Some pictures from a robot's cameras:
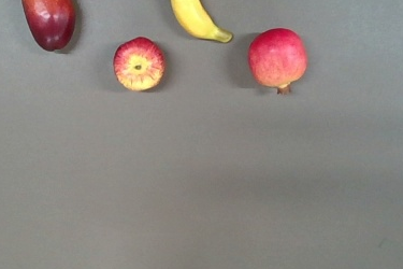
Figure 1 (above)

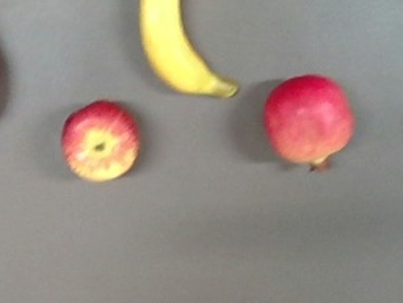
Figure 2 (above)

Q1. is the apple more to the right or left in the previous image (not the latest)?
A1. left

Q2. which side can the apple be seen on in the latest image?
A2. left

